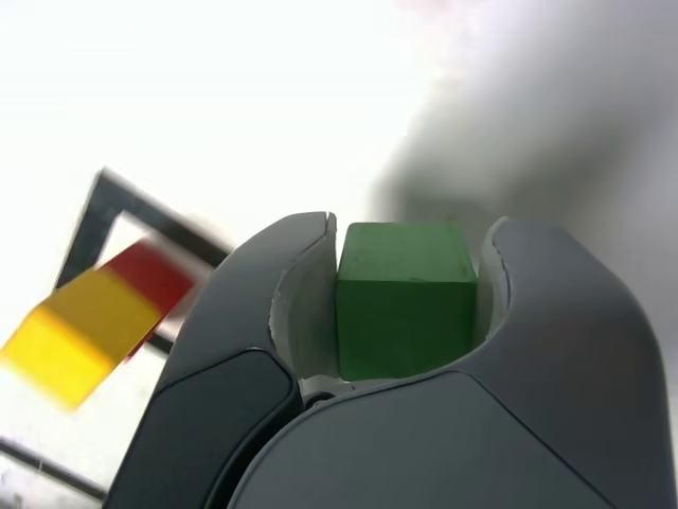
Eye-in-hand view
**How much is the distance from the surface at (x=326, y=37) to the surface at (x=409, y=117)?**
0.051 m

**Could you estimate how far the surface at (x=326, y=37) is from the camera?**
0.184 m

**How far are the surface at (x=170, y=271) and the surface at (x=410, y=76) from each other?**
0.164 m

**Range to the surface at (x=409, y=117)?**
0.193 m

